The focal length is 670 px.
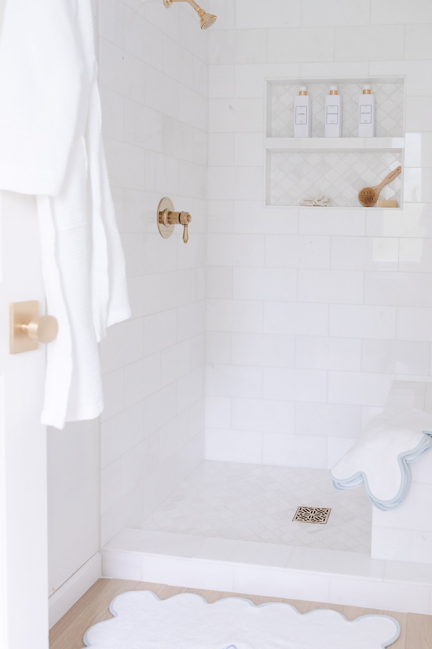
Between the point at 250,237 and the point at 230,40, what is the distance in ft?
3.46

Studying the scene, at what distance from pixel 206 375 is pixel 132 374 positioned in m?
1.12

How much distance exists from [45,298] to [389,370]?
2.64 meters

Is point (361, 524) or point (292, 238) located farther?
point (292, 238)

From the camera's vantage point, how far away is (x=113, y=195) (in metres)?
2.50

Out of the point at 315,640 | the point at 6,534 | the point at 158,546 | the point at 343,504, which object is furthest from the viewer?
the point at 343,504

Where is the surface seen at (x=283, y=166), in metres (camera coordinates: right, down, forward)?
(0.38, -0.88, 3.69)

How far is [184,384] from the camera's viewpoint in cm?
344

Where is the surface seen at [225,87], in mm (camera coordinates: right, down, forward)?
(54, -1285, 3613)

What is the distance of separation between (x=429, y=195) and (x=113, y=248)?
242cm

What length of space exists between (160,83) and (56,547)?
1.98 metres

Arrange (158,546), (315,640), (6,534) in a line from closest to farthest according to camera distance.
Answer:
(6,534)
(315,640)
(158,546)

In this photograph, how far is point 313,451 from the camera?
3713 millimetres

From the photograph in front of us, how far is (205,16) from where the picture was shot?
2.69m

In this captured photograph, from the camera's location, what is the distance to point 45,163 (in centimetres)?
119

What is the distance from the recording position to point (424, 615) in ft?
7.26

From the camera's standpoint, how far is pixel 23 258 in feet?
3.95

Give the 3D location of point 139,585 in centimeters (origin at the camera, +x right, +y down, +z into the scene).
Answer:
(-28, 95, 242)

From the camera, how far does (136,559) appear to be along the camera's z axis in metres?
2.46

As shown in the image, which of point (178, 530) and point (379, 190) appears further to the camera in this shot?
point (379, 190)

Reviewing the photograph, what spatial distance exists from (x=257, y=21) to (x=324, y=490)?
2.48m

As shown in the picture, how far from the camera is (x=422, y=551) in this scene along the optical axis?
232 cm

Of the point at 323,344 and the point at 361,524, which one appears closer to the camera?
the point at 361,524
